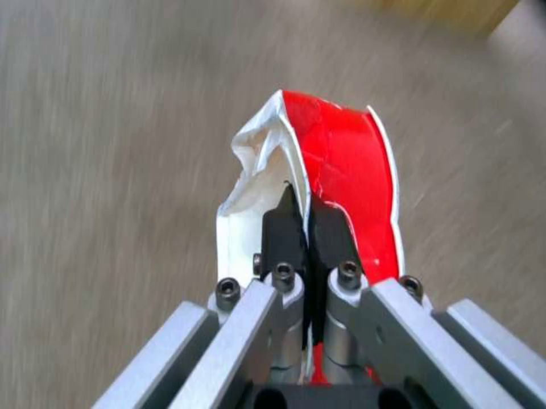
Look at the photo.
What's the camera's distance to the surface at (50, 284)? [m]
0.187 meters
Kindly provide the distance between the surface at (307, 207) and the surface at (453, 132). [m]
0.325 meters
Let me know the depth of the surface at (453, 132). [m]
0.354 meters
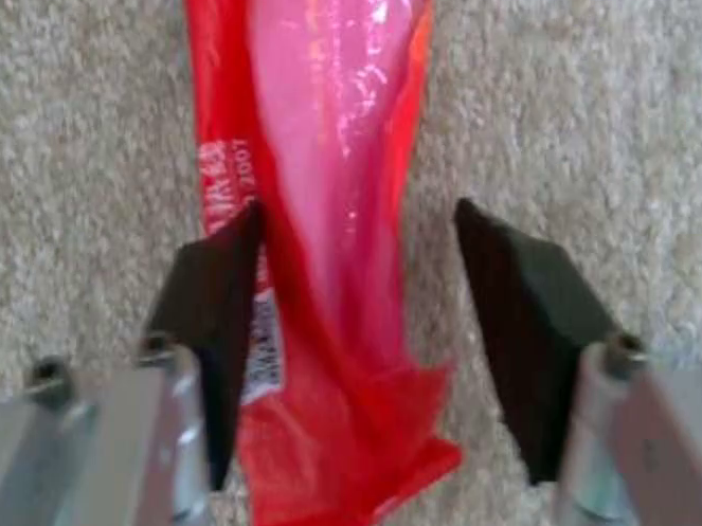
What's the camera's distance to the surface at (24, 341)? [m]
0.135 meters
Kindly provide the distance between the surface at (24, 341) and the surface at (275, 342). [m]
0.073 meters
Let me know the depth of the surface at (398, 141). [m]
0.127 meters
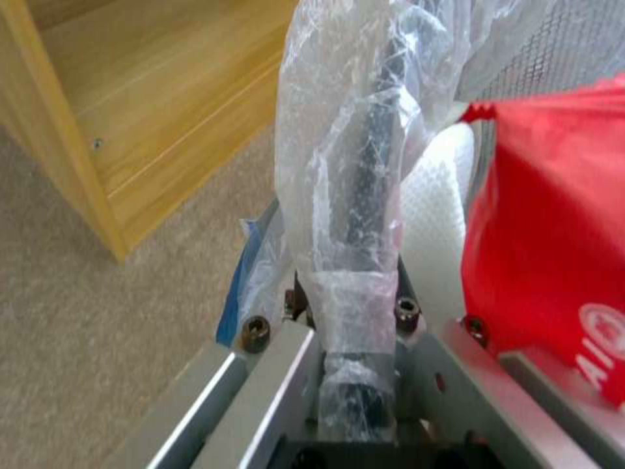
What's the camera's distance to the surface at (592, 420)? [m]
0.062 meters
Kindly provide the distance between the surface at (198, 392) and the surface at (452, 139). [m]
0.138 meters
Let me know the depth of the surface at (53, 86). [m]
0.283 meters
